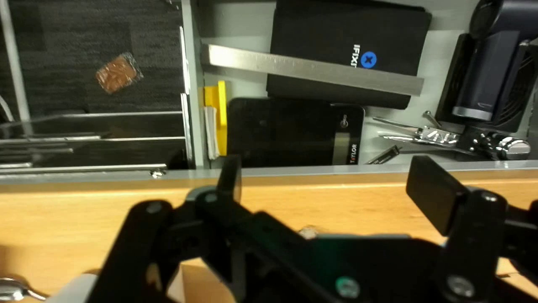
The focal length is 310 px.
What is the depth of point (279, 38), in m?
0.44
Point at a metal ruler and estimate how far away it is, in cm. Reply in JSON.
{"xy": [219, 56], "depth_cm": 43.9}
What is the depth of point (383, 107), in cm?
48.0
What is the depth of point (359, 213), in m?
0.37
